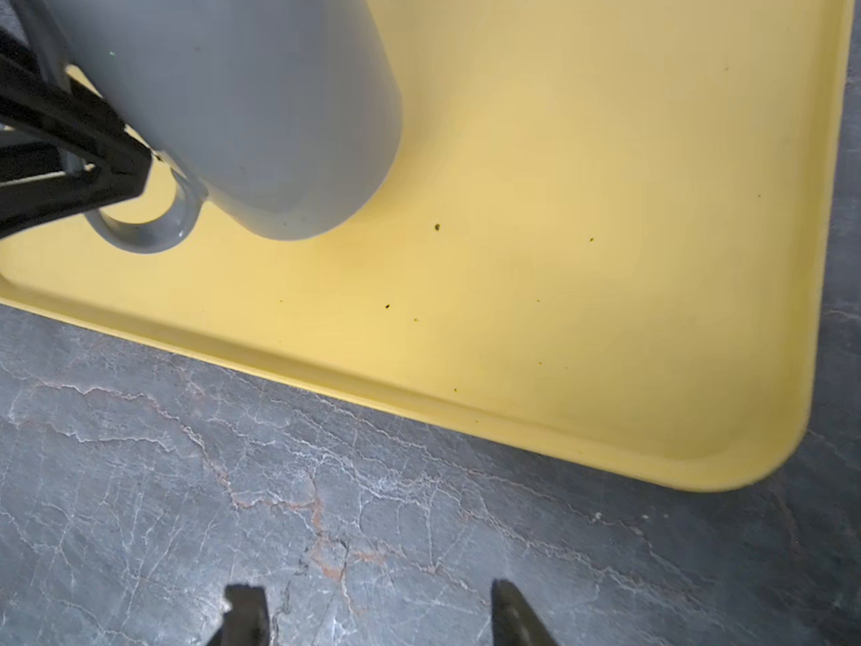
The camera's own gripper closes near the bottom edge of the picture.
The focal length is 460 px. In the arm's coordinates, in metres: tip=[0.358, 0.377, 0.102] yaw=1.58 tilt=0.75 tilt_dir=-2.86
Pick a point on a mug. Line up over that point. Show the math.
Mug: pixel (235, 60)
Going straight down, the gripper lands at: (427, 549)
Offset right in the picture ≈ -0.031 m
Offset up in the picture ≈ 0.120 m
Picture right, in the arm's axes = (cos(yaw), sin(yaw)) = (cos(1.58), sin(1.58)) = (-0.009, 1.000)
Picture up, in the arm's axes = (-sin(yaw), cos(yaw)) = (-1.000, -0.009)
Move = offset right * picture right + offset up * picture up = -0.031 * (-0.009, 1.000) + 0.120 * (-1.000, -0.009) = (-0.120, -0.032) m
New position = tip + move = (0.358, 0.377) + (-0.120, -0.032) = (0.238, 0.345) m
Distance to move = sqrt((-0.120)^2 + (-0.032)^2) = 0.124 m
Lined up before the move (within 0.02 m)? 0.124 >= 0.02, so no
